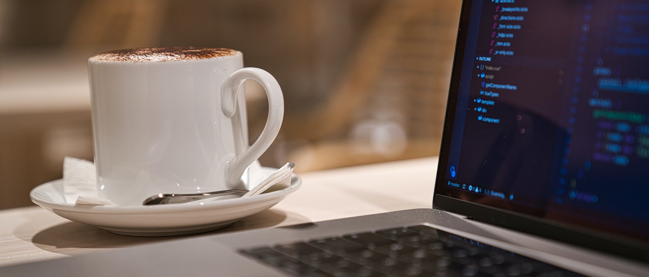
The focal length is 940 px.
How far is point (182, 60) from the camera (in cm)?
54.3
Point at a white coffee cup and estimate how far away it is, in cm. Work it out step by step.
Position in the image: (174, 121)
Opposite edges: (94, 131), (283, 105)
Apparent size = √((283 − 94)² + (131 − 105)²) = 191 px
Real size ≈ 11.1 cm
Depth = focal length × real size / apparent size = 940 × 11.1 / 191 = 54.6 cm
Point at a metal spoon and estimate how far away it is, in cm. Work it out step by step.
Position in the image: (202, 195)
Opposite edges: (142, 204), (294, 167)
Apparent size = √((294 − 142)² + (204 − 167)²) = 156 px
Real size ≈ 8.9 cm
Depth = focal length × real size / apparent size = 940 × 8.9 / 156 = 53.6 cm
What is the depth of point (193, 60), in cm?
54.6
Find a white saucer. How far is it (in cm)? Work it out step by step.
Position in the image: (160, 214)
Opposite edges: (37, 204), (298, 187)
Apparent size = √((298 − 37)² + (204 − 187)²) = 262 px
Real size ≈ 14.5 cm
Depth = focal length × real size / apparent size = 940 × 14.5 / 262 = 52.0 cm
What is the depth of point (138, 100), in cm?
54.1
